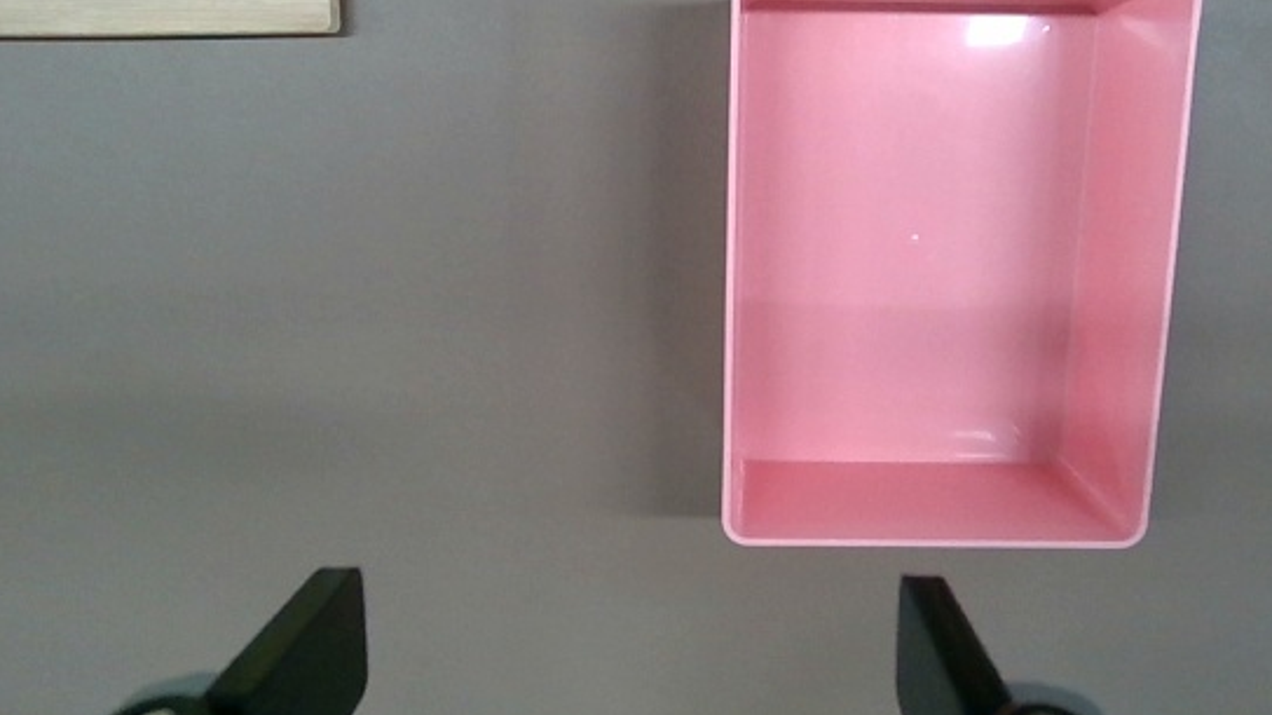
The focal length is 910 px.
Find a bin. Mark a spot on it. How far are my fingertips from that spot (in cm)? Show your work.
Where the fingertips would meet: pixel (639, 591), depth: about 16.4 cm
Bin: pixel (949, 505), depth: about 55.2 cm
Ahead = object depth - fingertip depth = 55.2 - 16.4 = 38.8 cm
Right of the fingertips: about 16.4 cm
Down from the fingertips: about 8.9 cm
Straight-line distance = sqrt(ahead^2 + right^2 + down^2) = sqrt(38.8^2 + 16.4^2 + 8.9^2) = 43.1 cm
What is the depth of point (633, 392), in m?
0.602
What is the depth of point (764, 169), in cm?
57.8
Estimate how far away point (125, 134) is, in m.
0.573
